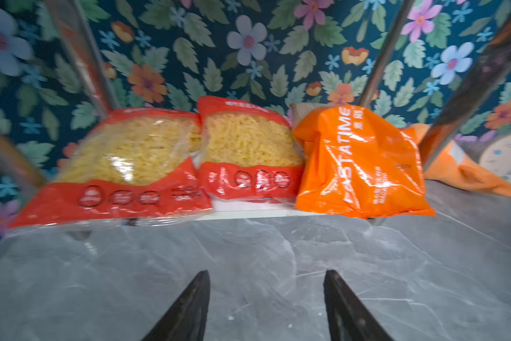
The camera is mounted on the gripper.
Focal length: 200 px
Operator: How far laterally do the gripper fingers have to travel to be aligned with the orange PASTATIME bag at 360,162 in millimetres? Answer in a sentence.
Robot: The lateral offset of the orange PASTATIME bag at 360,162 from the gripper fingertips is 119 millimetres to the right.
Operator: what is distance of the orange PASTATIME bag at 360,162 to the camera
Use millimetres. Answer in a sentence.
Robot: The orange PASTATIME bag at 360,162 appears at a camera distance of 246 millimetres.
